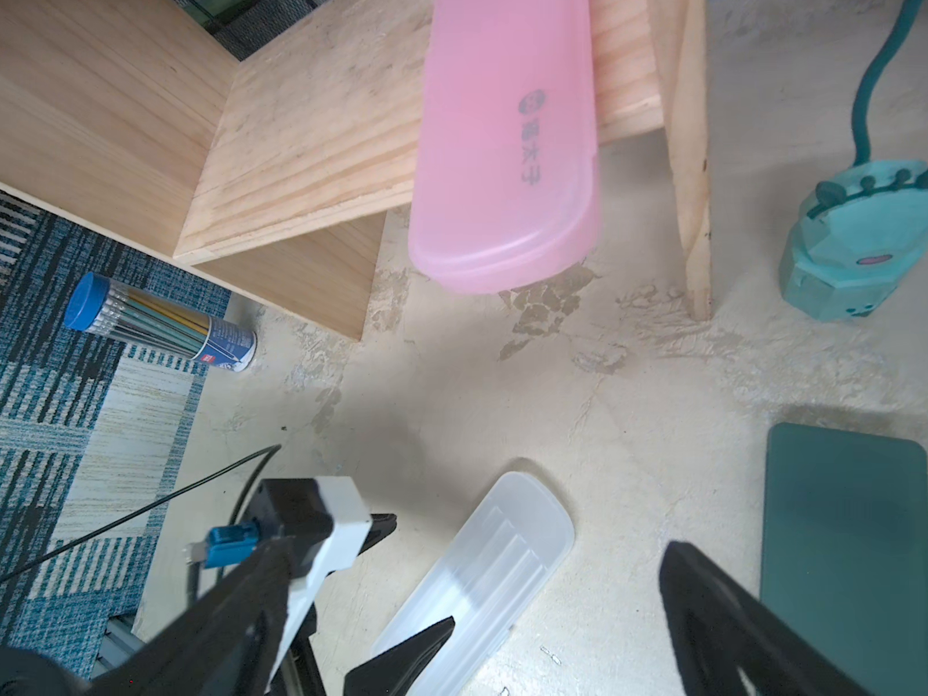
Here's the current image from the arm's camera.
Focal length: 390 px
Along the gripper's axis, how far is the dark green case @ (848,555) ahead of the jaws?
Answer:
8.7 cm in the pointing direction.
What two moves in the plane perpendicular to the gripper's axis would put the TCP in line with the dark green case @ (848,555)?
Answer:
Shift 20.9 cm right and 10.9 cm down.
